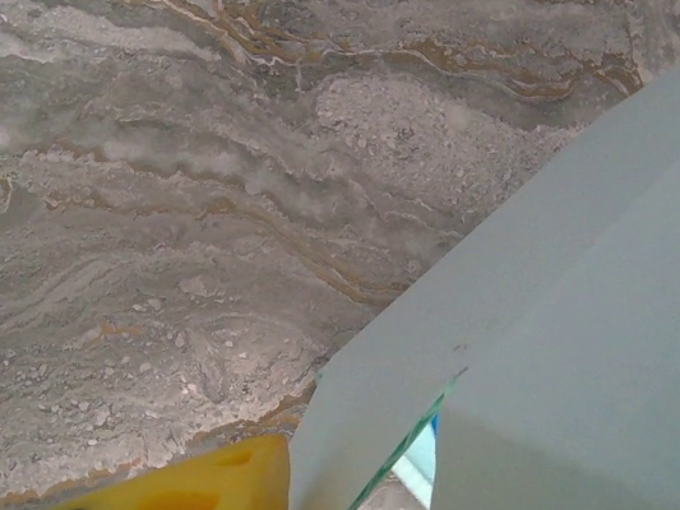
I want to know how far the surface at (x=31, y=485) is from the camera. approximately 17.6cm
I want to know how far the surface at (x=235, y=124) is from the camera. approximately 21.3cm
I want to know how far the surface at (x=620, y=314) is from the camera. approximately 6.6cm
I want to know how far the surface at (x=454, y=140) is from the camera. approximately 22.6cm
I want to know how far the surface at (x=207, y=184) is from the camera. approximately 20.6cm
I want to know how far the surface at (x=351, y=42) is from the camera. approximately 22.8cm
